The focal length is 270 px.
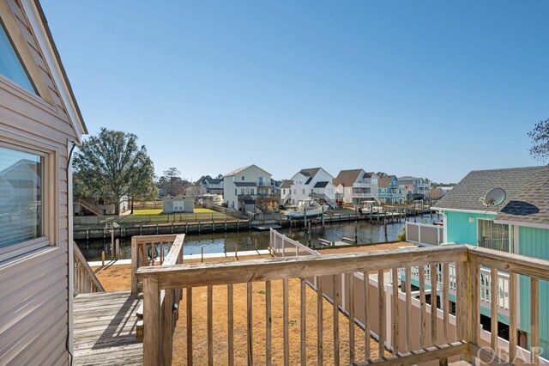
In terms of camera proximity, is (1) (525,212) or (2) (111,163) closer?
(1) (525,212)

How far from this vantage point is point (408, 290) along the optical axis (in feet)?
6.93

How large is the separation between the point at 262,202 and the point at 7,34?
40.8 meters

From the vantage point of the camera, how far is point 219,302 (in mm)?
6355

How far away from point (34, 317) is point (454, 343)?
3570 mm

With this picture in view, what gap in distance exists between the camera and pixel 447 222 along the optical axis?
1067 centimetres

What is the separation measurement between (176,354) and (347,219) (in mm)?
35003

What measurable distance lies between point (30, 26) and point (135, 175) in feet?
116

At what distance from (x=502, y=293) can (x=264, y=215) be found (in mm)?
28594

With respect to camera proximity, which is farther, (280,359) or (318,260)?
(280,359)

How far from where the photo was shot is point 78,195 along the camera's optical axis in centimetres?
3189

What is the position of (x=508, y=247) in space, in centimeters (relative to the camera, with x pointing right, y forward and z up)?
(696, 818, -190)

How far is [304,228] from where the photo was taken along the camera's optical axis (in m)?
31.6

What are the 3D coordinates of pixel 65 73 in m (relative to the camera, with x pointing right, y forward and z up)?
(-2.39, 3.15, 1.25)

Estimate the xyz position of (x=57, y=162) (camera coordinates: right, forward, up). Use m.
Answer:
(-2.34, 2.97, 0.22)

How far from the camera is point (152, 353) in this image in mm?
1469

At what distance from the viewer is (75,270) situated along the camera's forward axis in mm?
5324

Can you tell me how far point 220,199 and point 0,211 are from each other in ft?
187

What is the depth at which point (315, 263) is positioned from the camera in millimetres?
1796

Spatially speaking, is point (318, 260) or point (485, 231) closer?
point (318, 260)

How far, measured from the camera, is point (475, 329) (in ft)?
7.09

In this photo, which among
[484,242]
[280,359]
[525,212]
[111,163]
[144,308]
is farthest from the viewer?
[111,163]

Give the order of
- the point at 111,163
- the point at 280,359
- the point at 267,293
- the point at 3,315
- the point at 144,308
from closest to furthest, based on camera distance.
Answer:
the point at 144,308 → the point at 267,293 → the point at 3,315 → the point at 280,359 → the point at 111,163
